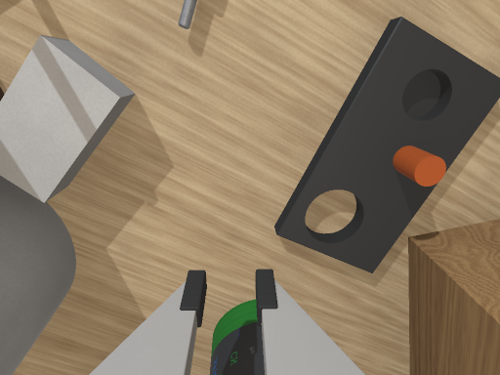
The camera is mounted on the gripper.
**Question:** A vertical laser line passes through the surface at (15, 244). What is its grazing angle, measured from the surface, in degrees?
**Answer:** 1

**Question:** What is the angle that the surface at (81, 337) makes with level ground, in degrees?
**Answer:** 0

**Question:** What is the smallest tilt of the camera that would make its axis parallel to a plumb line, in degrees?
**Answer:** 21

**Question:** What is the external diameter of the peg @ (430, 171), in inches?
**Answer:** 0.4

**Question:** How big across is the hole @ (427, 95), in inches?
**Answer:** 0.7

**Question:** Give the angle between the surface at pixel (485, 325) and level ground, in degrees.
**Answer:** 90

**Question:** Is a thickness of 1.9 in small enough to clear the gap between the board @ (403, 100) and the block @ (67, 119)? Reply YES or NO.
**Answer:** YES

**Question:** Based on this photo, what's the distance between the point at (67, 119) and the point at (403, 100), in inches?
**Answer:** 4.9

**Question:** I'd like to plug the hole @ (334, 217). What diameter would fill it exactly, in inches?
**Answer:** 1.0

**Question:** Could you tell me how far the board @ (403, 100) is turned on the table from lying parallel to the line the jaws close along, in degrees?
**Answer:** 64

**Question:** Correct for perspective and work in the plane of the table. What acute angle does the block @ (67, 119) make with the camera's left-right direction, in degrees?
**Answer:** 49

